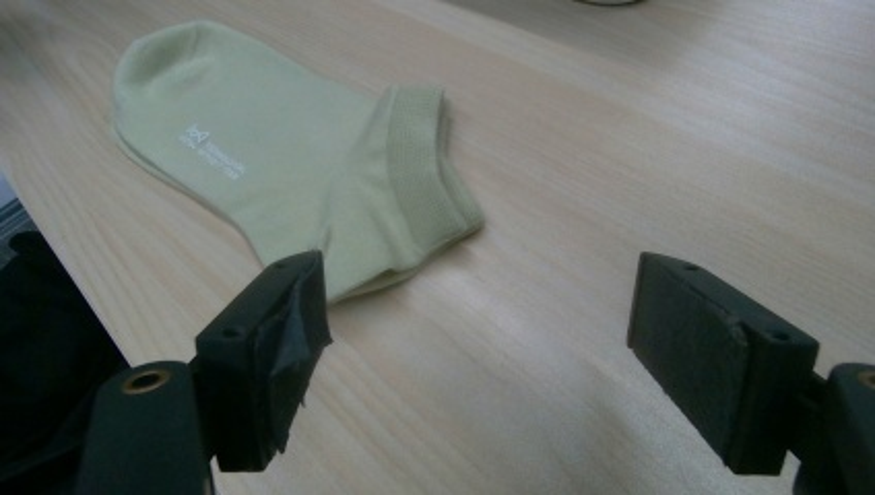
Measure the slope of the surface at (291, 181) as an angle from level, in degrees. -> 3 deg
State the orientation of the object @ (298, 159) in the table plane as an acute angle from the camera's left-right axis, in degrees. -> 33 deg
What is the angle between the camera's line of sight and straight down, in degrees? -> 32 deg
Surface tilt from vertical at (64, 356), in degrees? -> 75 deg
